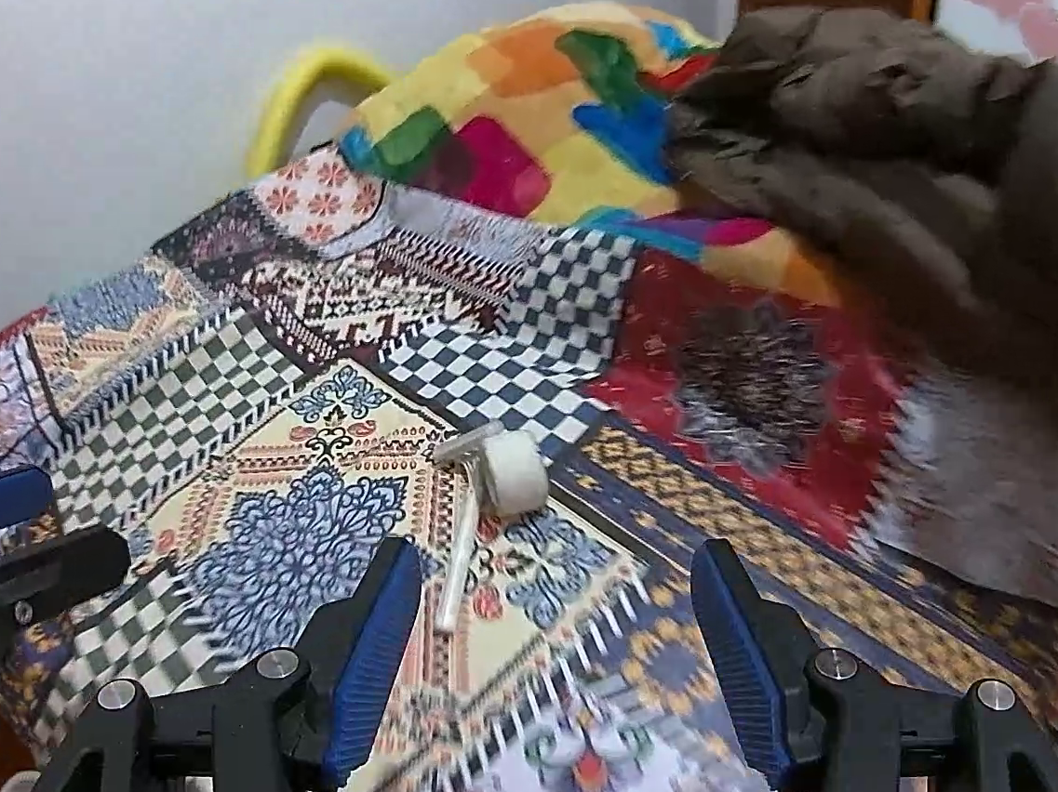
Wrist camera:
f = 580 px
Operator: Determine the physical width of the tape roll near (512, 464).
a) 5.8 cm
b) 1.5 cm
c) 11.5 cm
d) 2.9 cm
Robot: d) 2.9 cm
